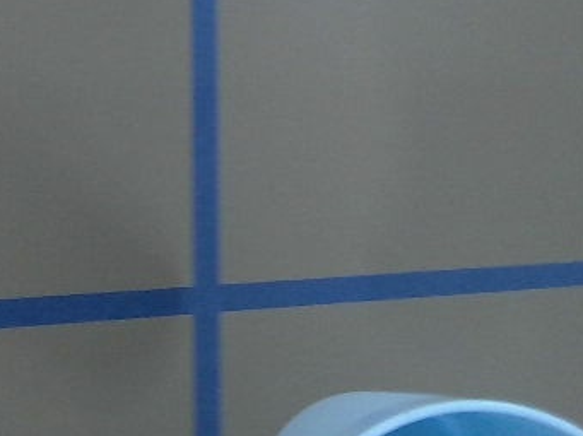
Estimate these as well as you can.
the point at [375, 218] camera distance: 30.8cm
the point at [228, 7] camera range: 29.0cm
closest between the point at [503, 288] and the point at [142, 240]: The point at [142, 240]
the point at [38, 79] depth (from camera): 26.9cm
